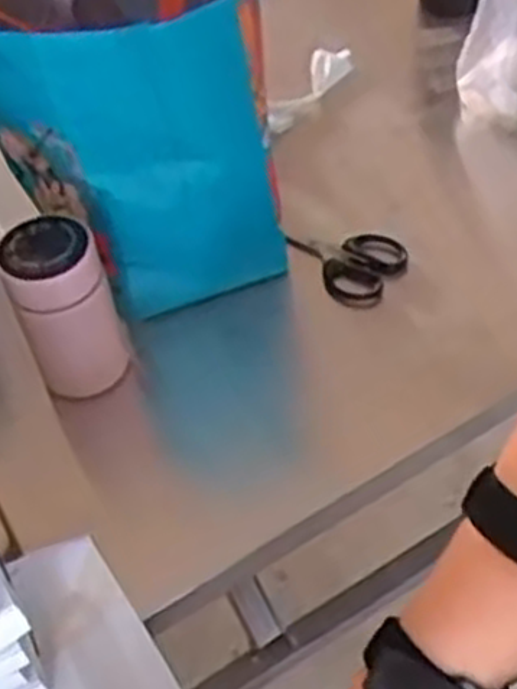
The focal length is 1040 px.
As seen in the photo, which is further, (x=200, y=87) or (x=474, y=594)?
(x=200, y=87)

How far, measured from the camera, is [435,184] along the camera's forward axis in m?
0.88

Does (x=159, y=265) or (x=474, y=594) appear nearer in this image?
(x=474, y=594)

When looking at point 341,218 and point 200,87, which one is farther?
point 341,218

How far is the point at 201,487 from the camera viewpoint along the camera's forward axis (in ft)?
2.72

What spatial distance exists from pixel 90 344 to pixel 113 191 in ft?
0.35

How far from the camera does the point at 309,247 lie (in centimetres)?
83.1

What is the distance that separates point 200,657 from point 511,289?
1.895ft

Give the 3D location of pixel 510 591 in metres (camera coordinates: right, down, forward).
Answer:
(0.097, 0.095, 0.395)

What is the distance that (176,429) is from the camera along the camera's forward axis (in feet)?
2.66

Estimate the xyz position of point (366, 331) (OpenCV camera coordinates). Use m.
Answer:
(0.083, -0.010, 0.793)

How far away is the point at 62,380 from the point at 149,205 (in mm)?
139

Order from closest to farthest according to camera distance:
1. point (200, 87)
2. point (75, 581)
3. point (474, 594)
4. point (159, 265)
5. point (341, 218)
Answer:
1. point (474, 594)
2. point (75, 581)
3. point (200, 87)
4. point (159, 265)
5. point (341, 218)

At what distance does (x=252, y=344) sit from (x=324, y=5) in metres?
0.58

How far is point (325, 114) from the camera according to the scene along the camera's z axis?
958 millimetres

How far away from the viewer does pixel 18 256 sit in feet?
2.27

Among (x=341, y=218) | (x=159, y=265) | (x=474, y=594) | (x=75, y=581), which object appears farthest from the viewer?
(x=341, y=218)

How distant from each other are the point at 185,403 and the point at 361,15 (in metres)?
0.66

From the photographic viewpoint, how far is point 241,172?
74.1 centimetres

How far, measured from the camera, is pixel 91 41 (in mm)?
633

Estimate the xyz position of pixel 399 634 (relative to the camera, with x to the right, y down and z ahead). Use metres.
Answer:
(0.054, 0.112, 0.399)

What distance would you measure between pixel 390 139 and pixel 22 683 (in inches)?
22.75

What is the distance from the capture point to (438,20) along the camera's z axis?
103.0cm
